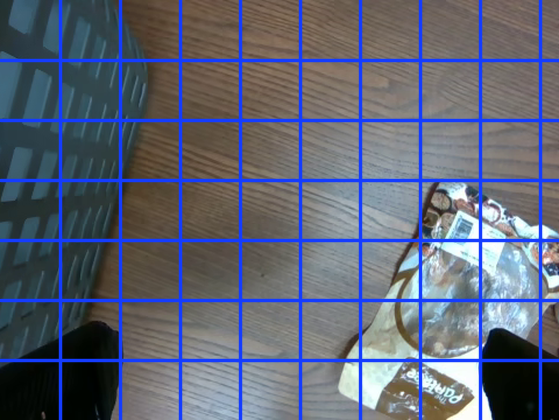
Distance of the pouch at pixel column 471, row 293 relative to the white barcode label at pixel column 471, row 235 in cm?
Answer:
5.3
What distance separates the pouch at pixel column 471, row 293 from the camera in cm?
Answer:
33.5
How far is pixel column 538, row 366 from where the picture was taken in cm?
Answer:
7.2
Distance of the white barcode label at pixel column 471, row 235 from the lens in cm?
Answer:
33.8
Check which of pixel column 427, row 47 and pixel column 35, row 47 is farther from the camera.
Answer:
pixel column 427, row 47
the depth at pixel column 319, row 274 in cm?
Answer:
37.1
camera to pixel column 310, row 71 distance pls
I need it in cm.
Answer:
36.2
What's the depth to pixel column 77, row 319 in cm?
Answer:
34.3
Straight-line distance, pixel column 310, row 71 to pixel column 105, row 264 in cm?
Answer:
27.2
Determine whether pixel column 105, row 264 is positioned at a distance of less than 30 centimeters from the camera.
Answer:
no
